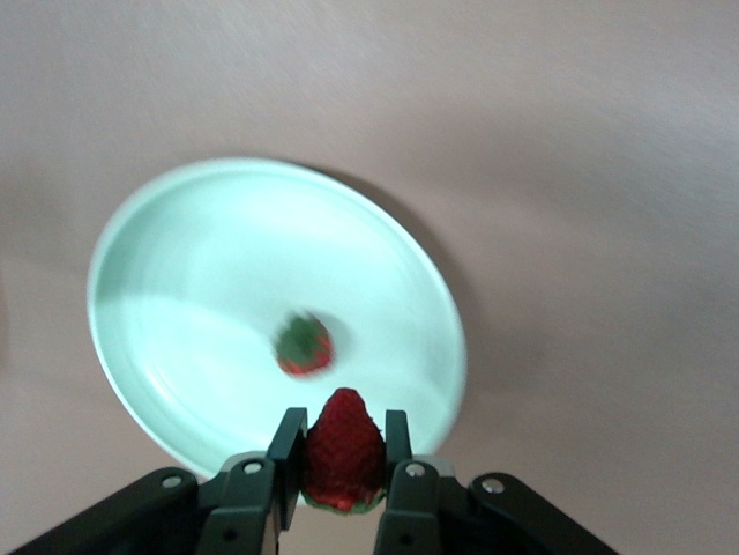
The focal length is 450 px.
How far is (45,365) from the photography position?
0.288m

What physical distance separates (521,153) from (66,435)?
1.125 feet

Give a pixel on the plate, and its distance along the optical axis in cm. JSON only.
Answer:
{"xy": [208, 265], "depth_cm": 23.6}

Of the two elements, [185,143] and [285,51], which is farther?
[185,143]

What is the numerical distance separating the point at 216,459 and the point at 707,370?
10.90 inches

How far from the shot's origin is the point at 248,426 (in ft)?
0.889

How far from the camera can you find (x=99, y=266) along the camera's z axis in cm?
22.6

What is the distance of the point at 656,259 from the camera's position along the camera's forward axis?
0.209 meters

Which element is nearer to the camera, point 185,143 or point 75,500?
point 185,143

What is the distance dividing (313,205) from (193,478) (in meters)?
0.133

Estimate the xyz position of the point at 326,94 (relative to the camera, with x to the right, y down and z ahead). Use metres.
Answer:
(-0.021, -0.085, 0.203)

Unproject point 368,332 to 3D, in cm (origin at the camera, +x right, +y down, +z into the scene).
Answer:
(-0.2, 2.6, 23.7)

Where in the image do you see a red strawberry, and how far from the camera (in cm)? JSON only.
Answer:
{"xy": [343, 454], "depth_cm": 13.4}

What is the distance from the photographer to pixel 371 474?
134 mm

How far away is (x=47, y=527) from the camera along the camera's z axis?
0.351 meters

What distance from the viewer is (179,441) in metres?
0.269

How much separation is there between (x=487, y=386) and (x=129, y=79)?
240mm

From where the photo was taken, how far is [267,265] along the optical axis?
0.232 meters

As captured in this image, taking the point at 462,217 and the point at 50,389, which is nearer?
the point at 462,217
